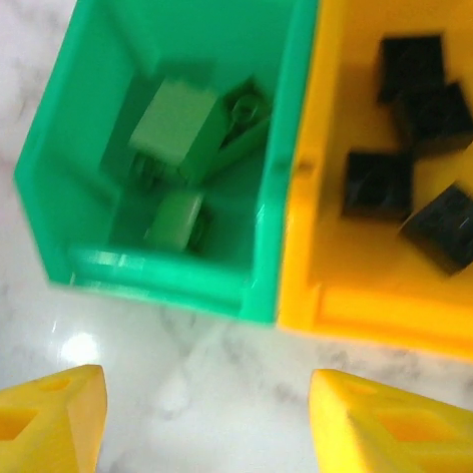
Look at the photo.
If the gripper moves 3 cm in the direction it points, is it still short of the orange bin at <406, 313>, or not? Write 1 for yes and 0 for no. 1
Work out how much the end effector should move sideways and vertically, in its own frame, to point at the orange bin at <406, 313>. right: 7.9 cm, down: 2.1 cm
